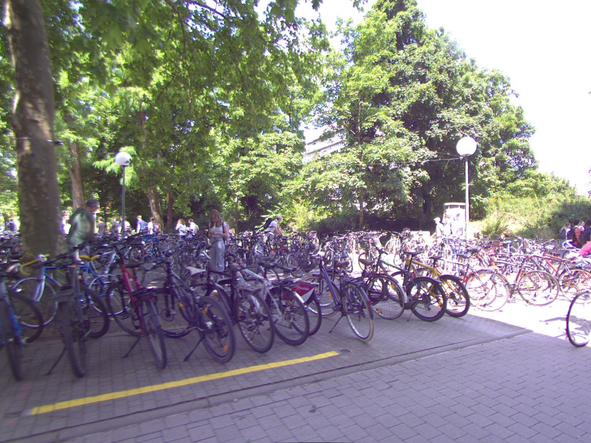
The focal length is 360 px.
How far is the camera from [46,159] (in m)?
5.48

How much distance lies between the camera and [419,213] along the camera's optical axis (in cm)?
2234

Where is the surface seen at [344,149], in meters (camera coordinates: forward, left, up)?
(19.54, -2.67, 3.73)

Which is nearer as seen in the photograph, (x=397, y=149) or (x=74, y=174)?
(x=397, y=149)

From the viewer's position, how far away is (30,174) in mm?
5308

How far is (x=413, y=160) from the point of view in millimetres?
19492

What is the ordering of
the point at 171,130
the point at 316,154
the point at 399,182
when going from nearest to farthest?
the point at 171,130
the point at 399,182
the point at 316,154

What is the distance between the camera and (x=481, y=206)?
86.1 ft

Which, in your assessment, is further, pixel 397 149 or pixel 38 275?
pixel 397 149

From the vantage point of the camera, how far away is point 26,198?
17.4ft

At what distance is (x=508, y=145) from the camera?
30.7 meters

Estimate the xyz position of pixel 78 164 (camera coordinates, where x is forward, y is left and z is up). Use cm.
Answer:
(2765, 1577, 402)

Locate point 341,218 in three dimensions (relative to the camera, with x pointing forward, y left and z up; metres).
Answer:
(25.61, -3.32, 0.23)

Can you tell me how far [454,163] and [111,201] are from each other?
2463 centimetres

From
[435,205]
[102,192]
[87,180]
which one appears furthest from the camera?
[87,180]

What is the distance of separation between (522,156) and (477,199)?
12.5 metres

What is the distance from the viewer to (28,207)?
531cm

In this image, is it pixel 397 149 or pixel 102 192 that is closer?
pixel 397 149

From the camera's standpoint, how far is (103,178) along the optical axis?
28618mm

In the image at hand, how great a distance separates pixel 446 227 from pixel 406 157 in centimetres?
548

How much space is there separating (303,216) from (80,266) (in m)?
20.1

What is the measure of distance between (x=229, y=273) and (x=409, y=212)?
64.0 feet

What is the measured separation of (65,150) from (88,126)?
12.3ft
